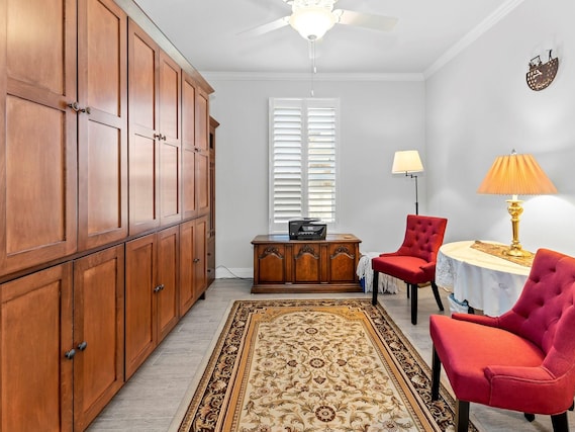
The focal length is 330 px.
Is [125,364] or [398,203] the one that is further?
[398,203]

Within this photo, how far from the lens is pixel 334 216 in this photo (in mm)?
4524

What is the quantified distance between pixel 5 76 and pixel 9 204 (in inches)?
16.5

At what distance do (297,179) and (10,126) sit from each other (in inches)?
138

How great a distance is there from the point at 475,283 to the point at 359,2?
7.74ft

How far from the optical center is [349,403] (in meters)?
1.87

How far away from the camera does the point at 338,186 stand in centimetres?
450

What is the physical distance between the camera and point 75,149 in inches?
57.6

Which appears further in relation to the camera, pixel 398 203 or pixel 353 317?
pixel 398 203

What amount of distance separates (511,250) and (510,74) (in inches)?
60.1

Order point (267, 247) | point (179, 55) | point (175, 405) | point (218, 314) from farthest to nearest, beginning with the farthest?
point (267, 247)
point (218, 314)
point (179, 55)
point (175, 405)

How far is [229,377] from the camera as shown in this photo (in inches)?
84.5

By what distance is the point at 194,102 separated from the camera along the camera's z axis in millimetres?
3153

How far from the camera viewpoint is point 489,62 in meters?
3.02

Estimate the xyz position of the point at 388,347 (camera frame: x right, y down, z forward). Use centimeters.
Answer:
(78, 101, 251)

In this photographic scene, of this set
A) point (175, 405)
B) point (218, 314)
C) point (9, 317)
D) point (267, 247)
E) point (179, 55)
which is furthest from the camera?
point (267, 247)

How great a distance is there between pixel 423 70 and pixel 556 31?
7.20 feet

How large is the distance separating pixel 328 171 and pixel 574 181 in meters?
2.74

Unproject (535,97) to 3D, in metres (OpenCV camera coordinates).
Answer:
(1.88, -0.90, 2.45)

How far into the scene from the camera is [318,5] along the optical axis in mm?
2115

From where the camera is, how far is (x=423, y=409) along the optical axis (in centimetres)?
180

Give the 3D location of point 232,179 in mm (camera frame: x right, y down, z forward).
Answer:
(-736, -494, 4503)
